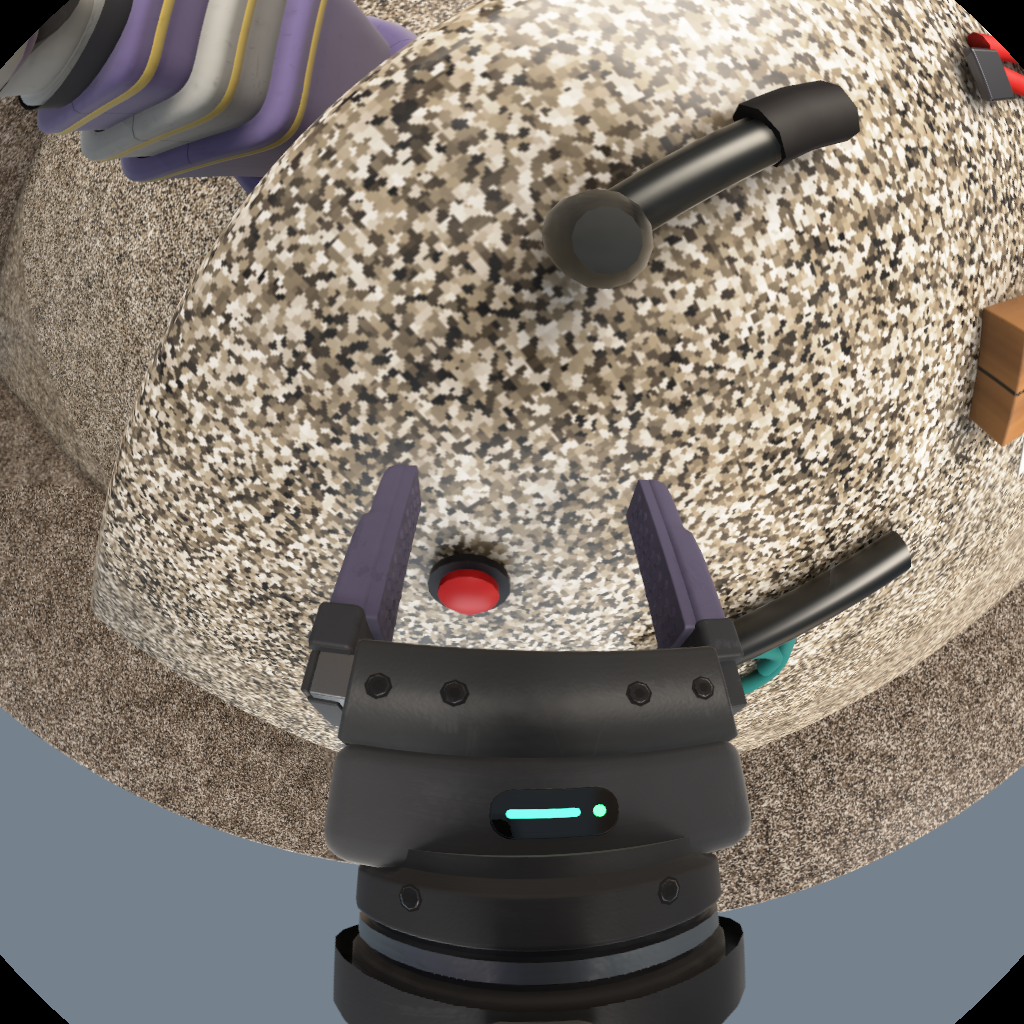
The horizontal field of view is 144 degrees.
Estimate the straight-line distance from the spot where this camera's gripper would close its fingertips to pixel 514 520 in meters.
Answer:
0.064

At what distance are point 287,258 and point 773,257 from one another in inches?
7.01

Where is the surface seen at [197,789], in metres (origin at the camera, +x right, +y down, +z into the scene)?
(-1.173, 1.035, 0.944)

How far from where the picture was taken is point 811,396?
147mm

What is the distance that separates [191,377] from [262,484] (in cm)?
6.4

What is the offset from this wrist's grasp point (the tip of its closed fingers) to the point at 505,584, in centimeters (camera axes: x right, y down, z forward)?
(-0.8, 4.4, 7.9)

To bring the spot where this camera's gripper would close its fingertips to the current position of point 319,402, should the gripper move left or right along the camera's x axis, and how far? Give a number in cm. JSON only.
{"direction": "left", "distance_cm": 8.4}

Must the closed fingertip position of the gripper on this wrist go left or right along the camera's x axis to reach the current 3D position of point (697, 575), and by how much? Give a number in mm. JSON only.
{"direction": "right", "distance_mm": 43}

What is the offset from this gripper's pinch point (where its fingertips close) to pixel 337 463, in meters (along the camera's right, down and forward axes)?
(-0.083, -0.015, 0.040)

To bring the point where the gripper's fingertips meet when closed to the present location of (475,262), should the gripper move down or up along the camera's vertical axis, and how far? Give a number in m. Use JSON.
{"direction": "up", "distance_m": 0.076}

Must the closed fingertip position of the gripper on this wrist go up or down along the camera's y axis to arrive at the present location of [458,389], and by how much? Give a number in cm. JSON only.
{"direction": "up", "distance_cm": 4.0}

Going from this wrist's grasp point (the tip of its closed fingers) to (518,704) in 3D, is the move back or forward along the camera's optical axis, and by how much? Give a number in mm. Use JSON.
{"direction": "back", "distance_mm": 69}

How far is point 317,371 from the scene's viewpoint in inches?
5.55

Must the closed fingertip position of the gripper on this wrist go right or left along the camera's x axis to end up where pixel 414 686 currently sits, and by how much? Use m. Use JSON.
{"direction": "left", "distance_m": 0.021}

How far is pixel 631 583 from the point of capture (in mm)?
227

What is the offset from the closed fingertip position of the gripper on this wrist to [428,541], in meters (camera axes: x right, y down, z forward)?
(-0.047, 0.022, 0.072)

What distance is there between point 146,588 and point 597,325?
1.229 ft

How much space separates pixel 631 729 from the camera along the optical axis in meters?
0.059

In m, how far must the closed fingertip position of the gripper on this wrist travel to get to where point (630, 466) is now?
0.065

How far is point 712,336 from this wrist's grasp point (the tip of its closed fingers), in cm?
9.4
